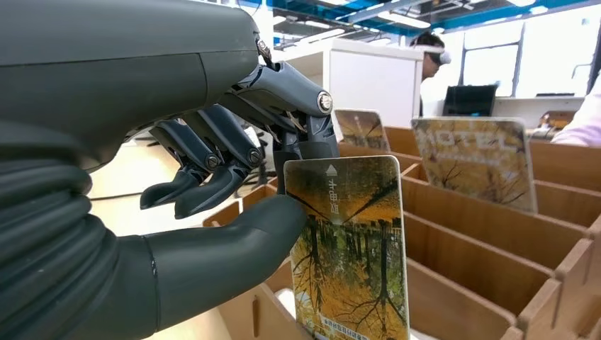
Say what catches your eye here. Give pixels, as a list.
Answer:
- room key card (351, 248)

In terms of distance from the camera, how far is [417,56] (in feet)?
1.64
